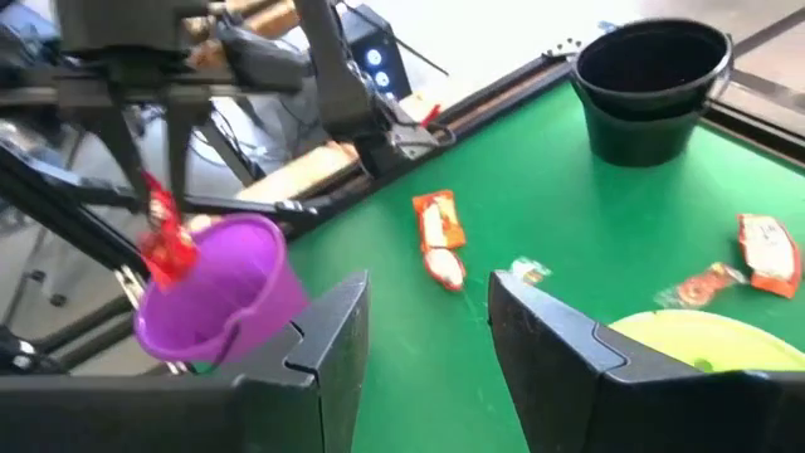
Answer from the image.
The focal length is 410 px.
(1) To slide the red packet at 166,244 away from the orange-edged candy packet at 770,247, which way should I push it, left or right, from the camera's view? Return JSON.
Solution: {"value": "left"}
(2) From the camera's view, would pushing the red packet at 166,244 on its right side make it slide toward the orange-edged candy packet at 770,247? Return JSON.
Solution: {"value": "no"}
